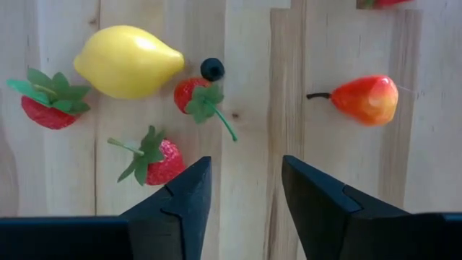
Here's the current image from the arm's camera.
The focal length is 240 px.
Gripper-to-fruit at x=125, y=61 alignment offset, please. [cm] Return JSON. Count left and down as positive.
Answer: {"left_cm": 6.9, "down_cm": -4.5}
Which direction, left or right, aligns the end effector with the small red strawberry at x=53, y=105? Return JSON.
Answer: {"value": "left"}
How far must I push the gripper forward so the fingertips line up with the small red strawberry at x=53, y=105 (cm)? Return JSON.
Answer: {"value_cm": 4.1}
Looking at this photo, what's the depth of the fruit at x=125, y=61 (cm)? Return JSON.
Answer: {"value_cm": 13.2}
